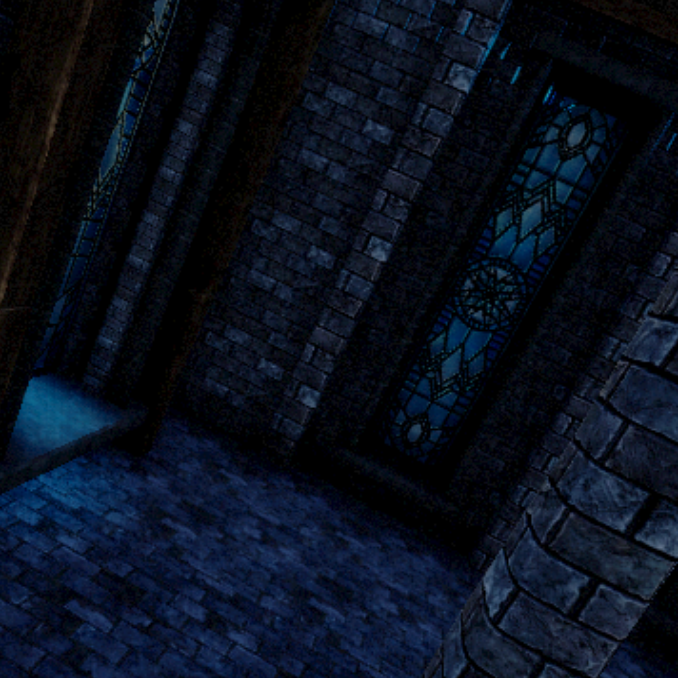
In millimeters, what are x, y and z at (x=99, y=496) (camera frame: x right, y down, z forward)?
(-2140, 1410, 5182)

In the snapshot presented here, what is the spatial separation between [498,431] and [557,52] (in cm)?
413

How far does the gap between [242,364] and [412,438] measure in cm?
238

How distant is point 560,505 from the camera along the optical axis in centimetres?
252

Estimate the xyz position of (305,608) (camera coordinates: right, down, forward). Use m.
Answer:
(-0.29, 2.32, 5.00)

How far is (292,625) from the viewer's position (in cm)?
470

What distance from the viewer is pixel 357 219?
7294mm

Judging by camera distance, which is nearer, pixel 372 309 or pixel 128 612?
pixel 128 612

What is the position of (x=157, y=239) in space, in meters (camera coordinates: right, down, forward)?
(-1.58, -0.84, 5.29)

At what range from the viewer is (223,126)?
5213mm

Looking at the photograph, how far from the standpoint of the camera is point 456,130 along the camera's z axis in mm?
7245

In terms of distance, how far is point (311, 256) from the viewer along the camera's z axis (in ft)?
24.3

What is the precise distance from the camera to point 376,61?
280 inches

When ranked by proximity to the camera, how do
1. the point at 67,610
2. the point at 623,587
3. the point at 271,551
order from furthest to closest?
the point at 271,551
the point at 67,610
the point at 623,587

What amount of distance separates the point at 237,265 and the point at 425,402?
2.92 m

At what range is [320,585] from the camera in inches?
215

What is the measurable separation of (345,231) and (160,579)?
14.6 feet

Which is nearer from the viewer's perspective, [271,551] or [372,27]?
[271,551]

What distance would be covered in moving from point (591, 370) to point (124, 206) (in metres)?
5.16

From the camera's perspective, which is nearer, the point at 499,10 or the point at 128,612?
the point at 128,612

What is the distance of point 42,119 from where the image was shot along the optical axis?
2.92 meters

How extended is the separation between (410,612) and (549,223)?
4.62 meters

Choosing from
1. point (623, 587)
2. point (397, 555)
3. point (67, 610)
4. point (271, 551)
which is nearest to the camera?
point (623, 587)
